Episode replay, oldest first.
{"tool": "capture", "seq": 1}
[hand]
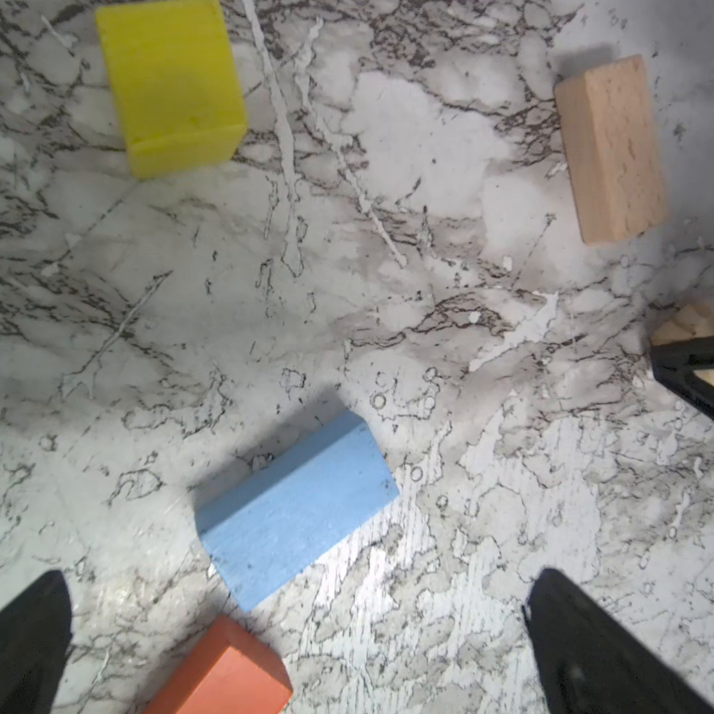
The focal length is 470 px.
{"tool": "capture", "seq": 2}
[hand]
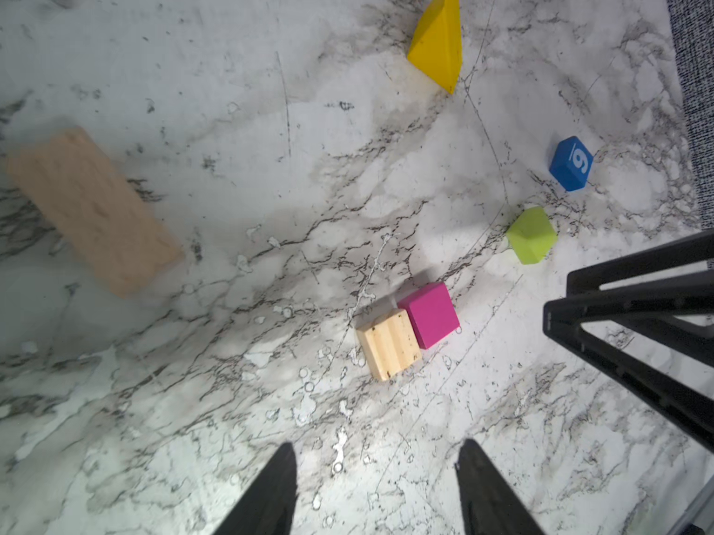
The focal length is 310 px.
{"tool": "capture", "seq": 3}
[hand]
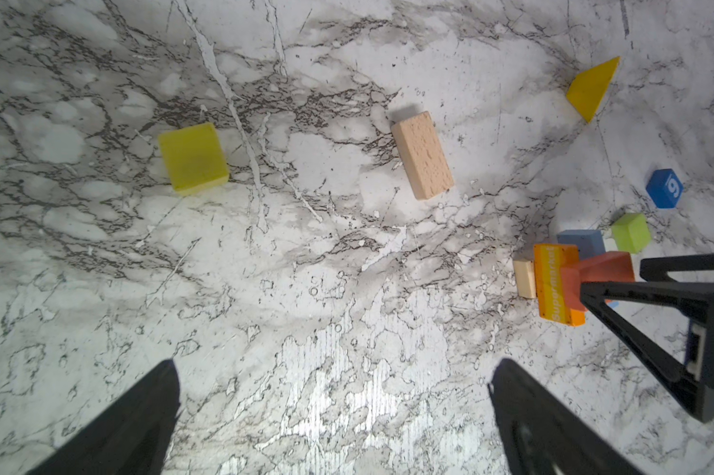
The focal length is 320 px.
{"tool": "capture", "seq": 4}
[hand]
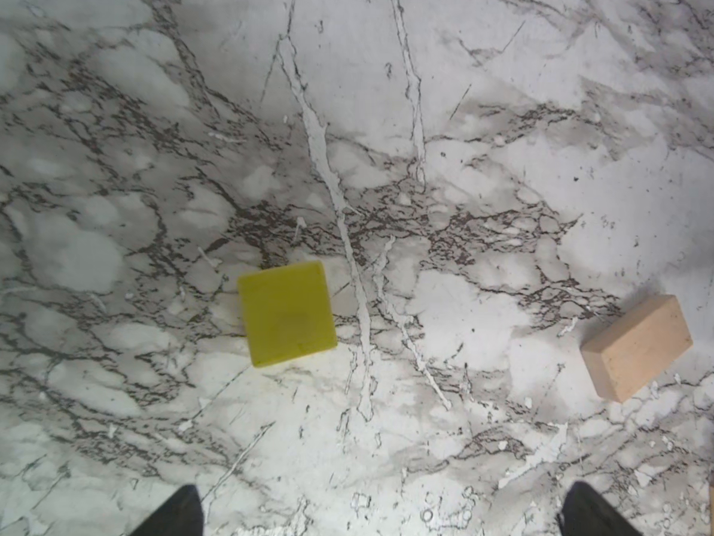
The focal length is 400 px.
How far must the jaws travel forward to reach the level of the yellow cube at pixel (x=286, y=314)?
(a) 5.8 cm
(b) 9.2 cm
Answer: a
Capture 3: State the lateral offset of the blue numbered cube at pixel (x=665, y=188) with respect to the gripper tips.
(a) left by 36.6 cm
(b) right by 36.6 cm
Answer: b
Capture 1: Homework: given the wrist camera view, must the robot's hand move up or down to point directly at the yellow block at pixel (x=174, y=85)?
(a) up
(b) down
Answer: a
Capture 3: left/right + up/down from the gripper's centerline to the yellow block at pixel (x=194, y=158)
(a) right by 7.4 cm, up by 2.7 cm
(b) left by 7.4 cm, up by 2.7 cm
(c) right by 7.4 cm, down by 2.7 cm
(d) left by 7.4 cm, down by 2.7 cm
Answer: b
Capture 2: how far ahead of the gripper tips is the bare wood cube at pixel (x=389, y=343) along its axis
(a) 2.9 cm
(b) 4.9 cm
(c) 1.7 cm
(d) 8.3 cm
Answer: d
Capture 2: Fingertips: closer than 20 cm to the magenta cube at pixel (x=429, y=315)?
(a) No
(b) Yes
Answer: b
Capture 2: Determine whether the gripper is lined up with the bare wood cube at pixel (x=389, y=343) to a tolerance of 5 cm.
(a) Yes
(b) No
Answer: a
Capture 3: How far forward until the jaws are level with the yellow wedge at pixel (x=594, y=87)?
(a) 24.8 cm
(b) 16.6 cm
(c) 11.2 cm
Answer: a
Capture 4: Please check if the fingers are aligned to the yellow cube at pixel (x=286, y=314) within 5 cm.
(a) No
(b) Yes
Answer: b
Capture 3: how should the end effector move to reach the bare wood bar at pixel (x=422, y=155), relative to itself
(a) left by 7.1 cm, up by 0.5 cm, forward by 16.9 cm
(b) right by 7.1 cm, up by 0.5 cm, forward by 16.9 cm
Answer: b
